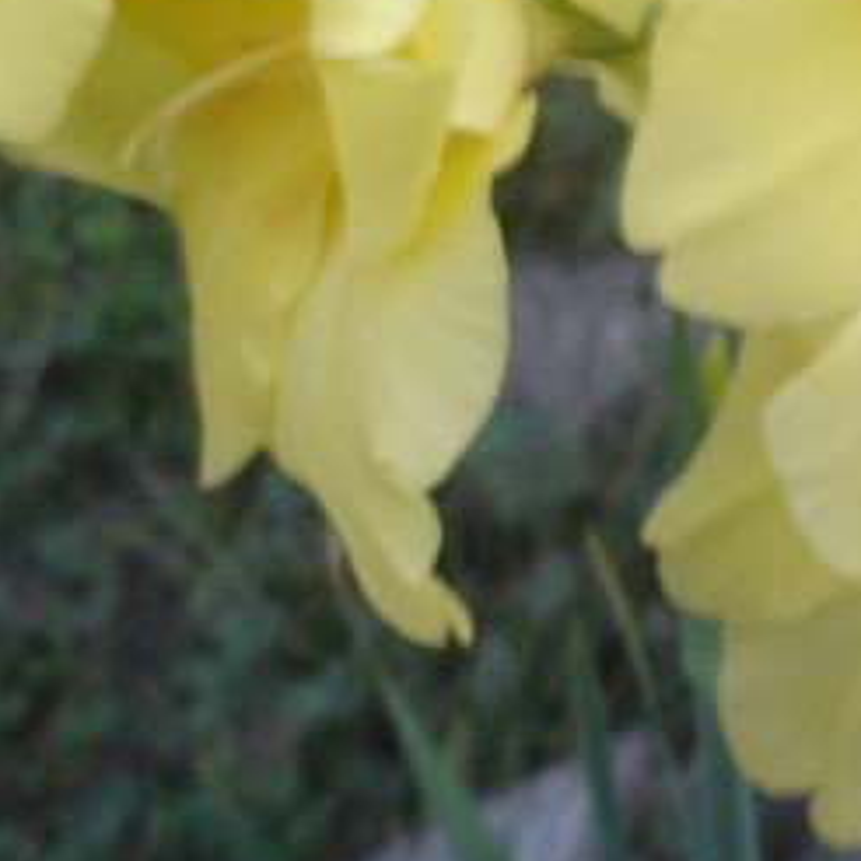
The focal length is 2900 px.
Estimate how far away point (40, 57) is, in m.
0.27
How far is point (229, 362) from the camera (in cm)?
29.4
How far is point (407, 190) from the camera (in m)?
0.27
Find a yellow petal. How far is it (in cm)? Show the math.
Pixel: (400, 386)
Endpoints: (372, 603), (456, 148)
Apparent size = √((456 − 372)² + (603 − 148)²) = 463 px
Real size ≈ 4.4 cm
Distance from the camera = focal length × real size / apparent size = 2900 × 4.4 / 463 = 27.6 cm
